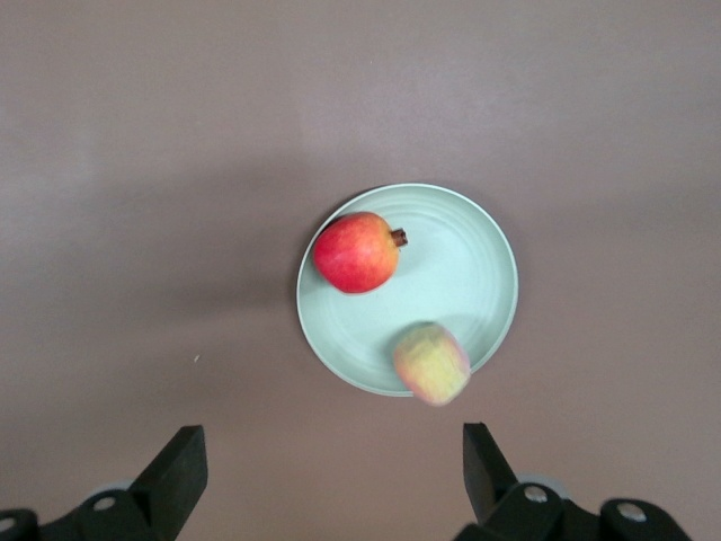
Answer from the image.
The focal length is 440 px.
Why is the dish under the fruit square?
It's actually round

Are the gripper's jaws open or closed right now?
They are open

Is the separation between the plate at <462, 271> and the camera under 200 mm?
no

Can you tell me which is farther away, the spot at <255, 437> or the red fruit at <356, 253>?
spot at <255, 437>

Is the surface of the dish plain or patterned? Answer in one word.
Plain

